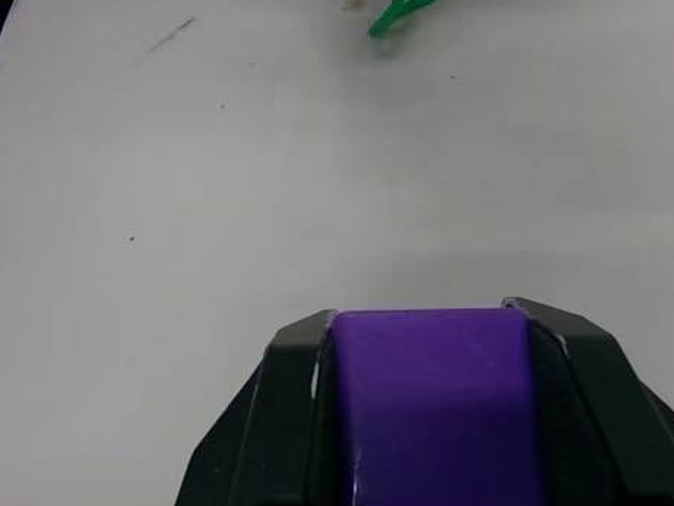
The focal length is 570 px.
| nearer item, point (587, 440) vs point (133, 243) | point (587, 440) |
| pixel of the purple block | (439, 411) |
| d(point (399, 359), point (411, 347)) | 0.1 in |
